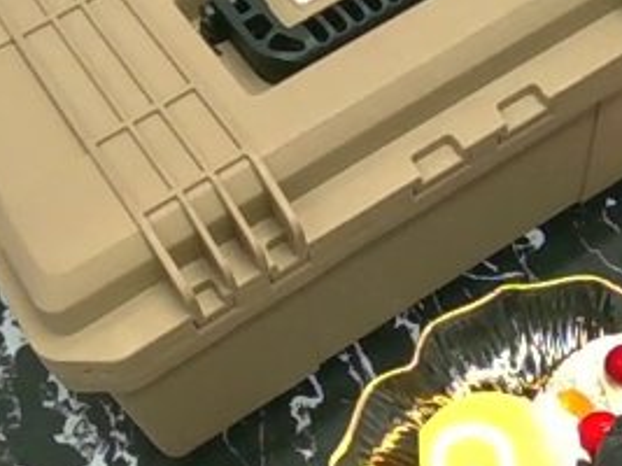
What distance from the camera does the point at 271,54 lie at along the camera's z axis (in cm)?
46.6

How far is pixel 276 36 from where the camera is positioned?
47.3 cm

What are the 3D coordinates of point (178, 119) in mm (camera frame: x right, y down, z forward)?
(-59, -50, 453)

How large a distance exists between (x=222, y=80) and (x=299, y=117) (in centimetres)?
4.3

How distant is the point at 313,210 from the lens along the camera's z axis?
1.480 feet

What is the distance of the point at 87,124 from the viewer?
460 mm

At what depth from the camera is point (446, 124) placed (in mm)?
469

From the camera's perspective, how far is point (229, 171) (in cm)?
43.4

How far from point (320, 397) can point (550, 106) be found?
0.229m

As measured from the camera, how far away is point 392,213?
18.54 inches

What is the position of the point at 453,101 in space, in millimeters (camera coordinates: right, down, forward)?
(65, -60, 468)

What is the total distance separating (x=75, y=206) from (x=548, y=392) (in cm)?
22.4

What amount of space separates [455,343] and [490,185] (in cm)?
22.9

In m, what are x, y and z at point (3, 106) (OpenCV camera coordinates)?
(-0.143, -0.059, 0.474)

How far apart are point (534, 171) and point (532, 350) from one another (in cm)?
26.5

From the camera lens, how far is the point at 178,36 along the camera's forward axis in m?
0.483

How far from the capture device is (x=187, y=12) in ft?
1.654
